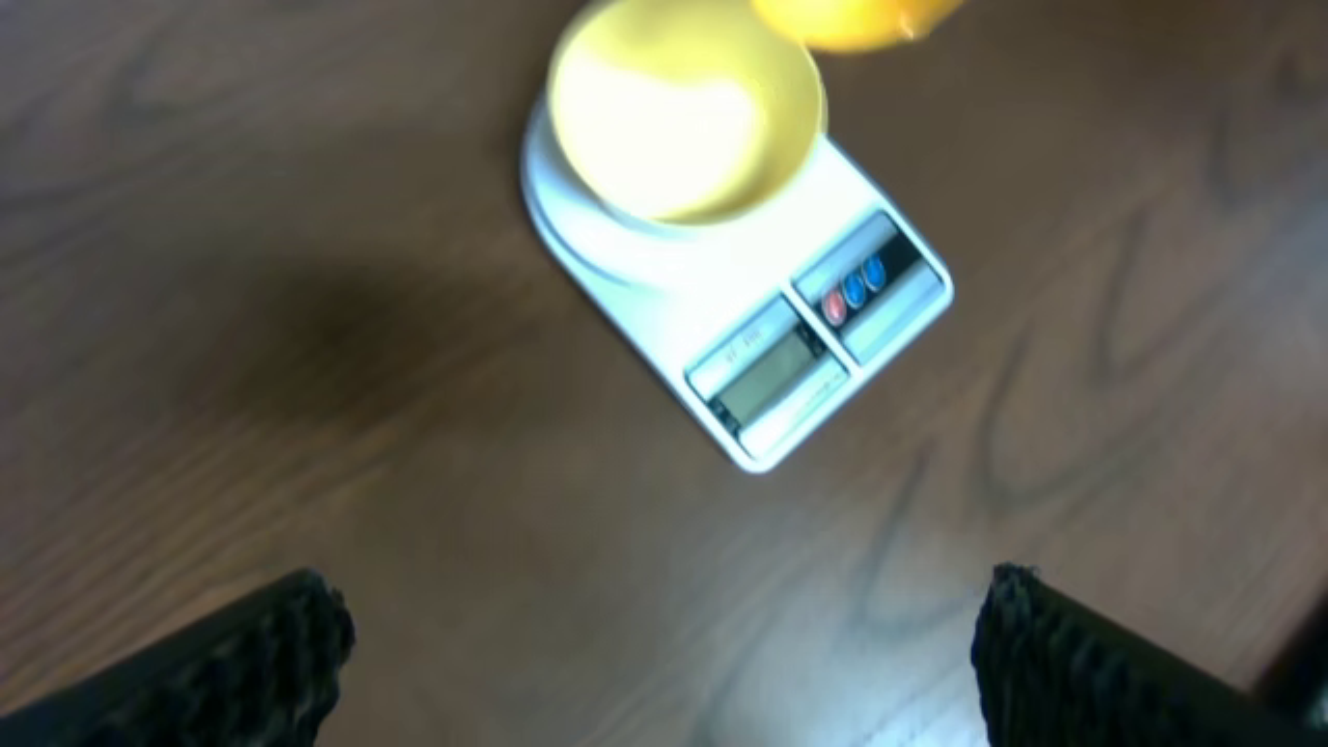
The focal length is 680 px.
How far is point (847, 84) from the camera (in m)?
0.397
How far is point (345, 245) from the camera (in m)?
0.355
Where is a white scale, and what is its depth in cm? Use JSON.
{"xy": [768, 303], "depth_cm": 34.0}
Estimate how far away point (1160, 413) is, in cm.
36.4
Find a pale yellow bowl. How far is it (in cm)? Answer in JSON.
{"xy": [685, 90], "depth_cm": 33.7}
